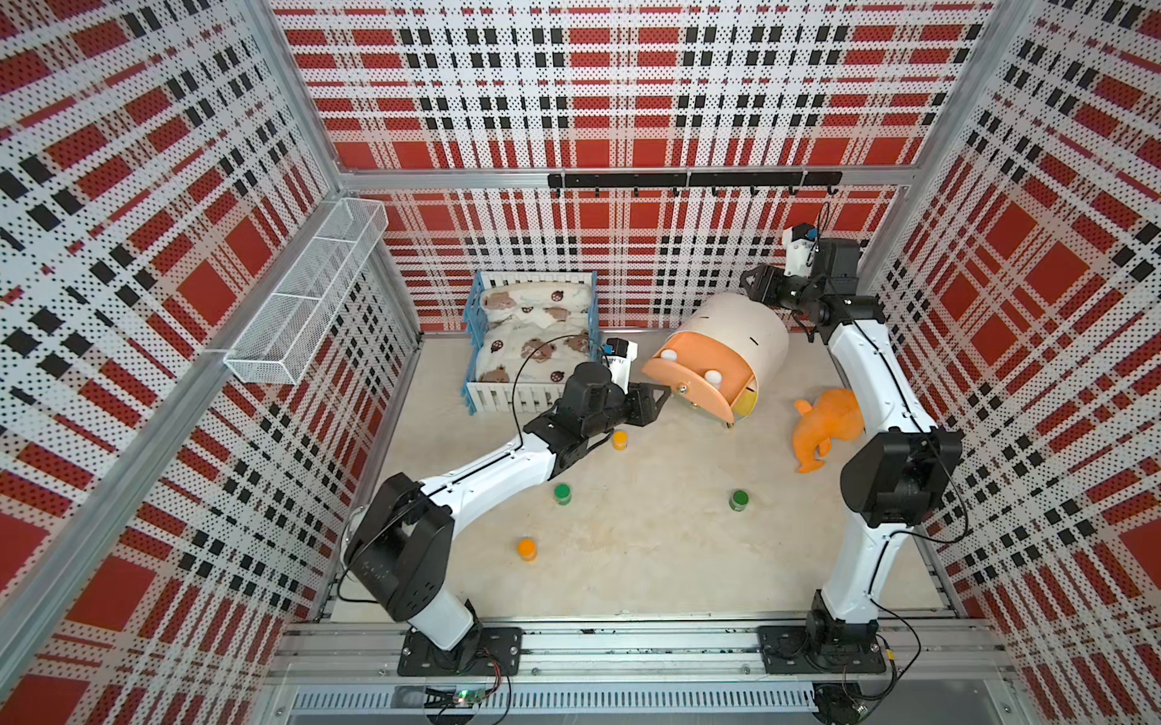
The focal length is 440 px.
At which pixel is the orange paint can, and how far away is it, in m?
(526, 549), 0.834 m
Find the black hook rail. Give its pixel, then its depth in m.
(673, 180), 0.898 m
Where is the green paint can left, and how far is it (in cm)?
(562, 493), 90.1 cm
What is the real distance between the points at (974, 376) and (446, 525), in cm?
91.5
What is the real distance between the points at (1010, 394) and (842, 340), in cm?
36.7
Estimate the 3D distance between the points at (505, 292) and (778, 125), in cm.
67.7
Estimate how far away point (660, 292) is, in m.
1.20
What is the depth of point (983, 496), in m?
0.78
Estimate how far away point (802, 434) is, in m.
0.97
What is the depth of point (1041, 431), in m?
0.68
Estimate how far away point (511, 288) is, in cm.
106.9
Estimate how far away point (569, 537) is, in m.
0.88
